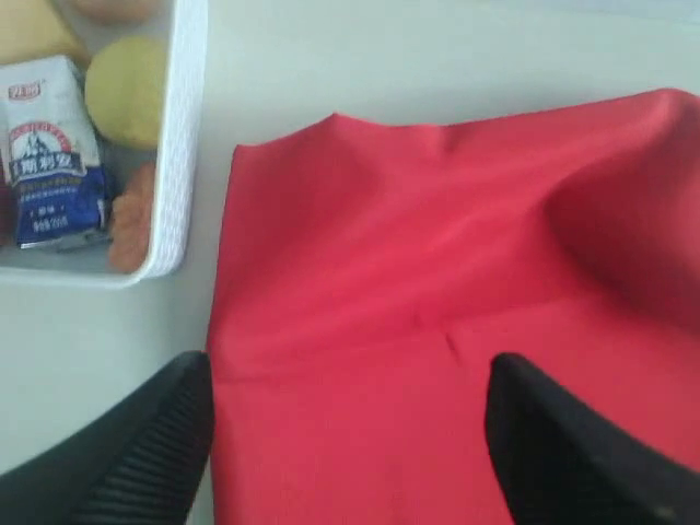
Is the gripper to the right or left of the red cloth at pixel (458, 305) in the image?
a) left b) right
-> a
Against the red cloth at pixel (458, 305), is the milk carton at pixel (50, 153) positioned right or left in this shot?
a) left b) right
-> a
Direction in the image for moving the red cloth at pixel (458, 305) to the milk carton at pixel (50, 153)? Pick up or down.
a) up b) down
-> a
